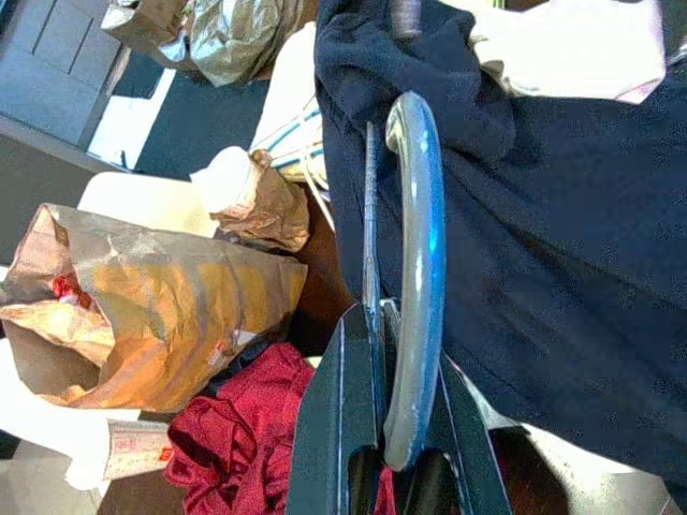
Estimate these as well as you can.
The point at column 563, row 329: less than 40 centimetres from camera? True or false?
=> true
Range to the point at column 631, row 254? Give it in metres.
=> 0.202 metres
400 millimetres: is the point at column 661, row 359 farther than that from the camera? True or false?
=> false
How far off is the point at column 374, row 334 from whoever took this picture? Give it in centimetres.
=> 8.9 centimetres
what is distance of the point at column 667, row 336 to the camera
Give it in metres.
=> 0.202 metres
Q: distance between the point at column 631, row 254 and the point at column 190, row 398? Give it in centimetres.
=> 37.9 centimetres
